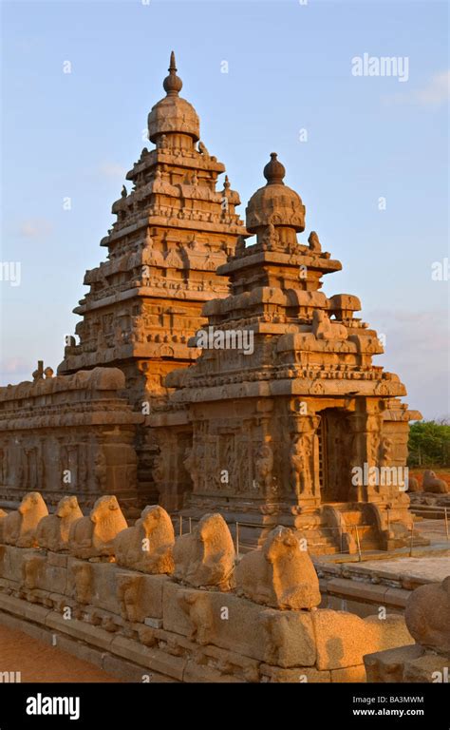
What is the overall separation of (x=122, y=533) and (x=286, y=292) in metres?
8.31

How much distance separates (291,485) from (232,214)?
13.8 m

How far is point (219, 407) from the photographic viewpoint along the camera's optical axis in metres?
17.1

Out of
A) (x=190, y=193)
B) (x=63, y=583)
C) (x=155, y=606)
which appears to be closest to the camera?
(x=155, y=606)

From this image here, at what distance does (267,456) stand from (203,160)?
14541mm

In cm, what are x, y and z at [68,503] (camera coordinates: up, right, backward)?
(-210, -237, -1256)

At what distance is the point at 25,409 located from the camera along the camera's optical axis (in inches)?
950

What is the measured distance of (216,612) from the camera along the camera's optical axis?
8562 millimetres

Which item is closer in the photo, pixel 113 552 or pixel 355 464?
pixel 113 552

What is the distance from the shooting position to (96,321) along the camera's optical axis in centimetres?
2700

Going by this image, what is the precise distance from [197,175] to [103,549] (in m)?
18.4

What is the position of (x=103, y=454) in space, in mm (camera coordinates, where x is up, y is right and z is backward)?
(-2214, -3010, -20422)

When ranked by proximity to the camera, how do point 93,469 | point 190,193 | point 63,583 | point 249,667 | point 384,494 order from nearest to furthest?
point 249,667, point 63,583, point 384,494, point 93,469, point 190,193

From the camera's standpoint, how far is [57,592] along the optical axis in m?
12.0

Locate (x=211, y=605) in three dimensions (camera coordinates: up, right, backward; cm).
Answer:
(-249, -14, -860)

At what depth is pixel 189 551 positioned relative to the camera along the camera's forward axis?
9258mm

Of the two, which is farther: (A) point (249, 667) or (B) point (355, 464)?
(B) point (355, 464)

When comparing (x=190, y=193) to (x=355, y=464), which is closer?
(x=355, y=464)

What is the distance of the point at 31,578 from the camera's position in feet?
41.0

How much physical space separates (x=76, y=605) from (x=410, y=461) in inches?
1530

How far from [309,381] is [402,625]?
784 centimetres

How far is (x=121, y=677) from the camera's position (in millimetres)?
9539

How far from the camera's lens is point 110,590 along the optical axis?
1058cm
